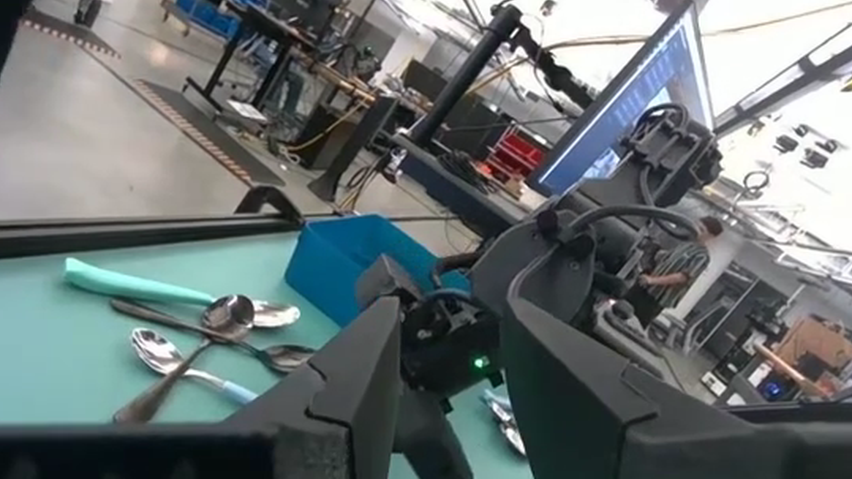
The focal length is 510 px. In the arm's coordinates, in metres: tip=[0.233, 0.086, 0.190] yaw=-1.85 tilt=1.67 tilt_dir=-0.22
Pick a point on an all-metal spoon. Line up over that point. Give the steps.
All-metal spoon: pixel (228, 316)
Spot straight below the gripper: below the image
Gap right in the image ≈ -0.063 m
Gap up in the image ≈ 0.279 m
Image right, in the arm's axes = (cos(yaw), sin(yaw)) = (cos(-1.85), sin(-1.85)) = (-0.276, -0.961)
Image up, in the arm's axes = (-sin(yaw), cos(yaw)) = (0.961, -0.276)
Move = gap right × image right + gap up × image up = -0.063 × (-0.276, -0.961) + 0.279 × (0.961, -0.276) = (0.286, -0.016) m
New position = tip + move = (0.233, 0.086) + (0.286, -0.016) = (0.519, 0.070) m
Length of the move = √(0.286² + (-0.016)²) = 0.286 m
Already lined up (within 0.02 m)? 0.286 ≥ 0.02, so no
